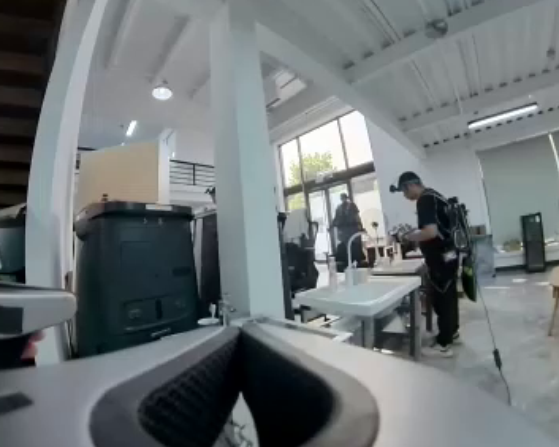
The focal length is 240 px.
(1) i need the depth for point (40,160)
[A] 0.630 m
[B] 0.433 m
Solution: A
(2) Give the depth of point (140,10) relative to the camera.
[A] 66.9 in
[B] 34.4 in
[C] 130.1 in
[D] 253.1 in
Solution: C
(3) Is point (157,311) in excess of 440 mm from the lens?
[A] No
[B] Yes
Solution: B
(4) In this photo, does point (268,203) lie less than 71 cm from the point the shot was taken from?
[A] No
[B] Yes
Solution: A
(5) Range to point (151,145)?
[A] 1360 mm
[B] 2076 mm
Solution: B
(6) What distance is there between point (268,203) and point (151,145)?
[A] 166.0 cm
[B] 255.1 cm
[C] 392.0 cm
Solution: A
